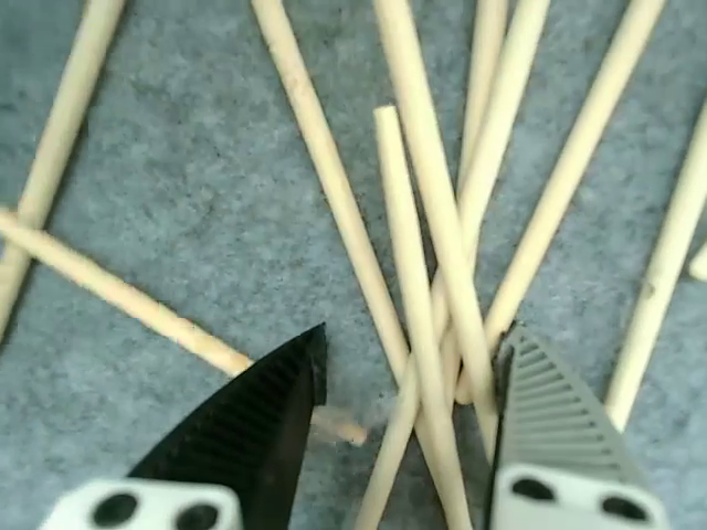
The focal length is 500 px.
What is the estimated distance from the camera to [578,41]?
4.53 inches

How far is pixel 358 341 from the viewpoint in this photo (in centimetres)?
14.6

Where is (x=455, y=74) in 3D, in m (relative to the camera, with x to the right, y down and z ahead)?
(0.026, -0.045, 0.123)

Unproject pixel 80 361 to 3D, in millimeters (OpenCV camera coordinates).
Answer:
(-80, 31, 151)

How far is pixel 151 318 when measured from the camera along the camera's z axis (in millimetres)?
143

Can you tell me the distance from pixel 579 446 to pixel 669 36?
9.2 cm

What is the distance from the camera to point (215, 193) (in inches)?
5.26

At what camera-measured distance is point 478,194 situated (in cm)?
11.8

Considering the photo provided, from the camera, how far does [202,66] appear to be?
12.3 centimetres

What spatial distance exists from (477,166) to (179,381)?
0.10 metres

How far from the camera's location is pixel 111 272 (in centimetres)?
14.3

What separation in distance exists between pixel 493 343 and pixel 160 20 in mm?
116

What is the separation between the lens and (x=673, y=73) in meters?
0.11

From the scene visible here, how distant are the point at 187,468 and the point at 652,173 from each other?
0.398 feet

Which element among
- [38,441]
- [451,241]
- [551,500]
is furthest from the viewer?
[38,441]

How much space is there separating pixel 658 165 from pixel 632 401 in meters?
0.06

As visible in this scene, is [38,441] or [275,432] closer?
[275,432]

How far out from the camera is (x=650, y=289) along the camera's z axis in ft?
0.42

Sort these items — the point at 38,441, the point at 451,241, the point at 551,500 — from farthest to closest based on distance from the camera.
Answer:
the point at 38,441 → the point at 451,241 → the point at 551,500

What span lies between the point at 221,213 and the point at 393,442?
0.08 metres

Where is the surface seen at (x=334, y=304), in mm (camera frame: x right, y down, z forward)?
(-4, 13, 143)

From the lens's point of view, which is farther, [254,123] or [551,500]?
[254,123]
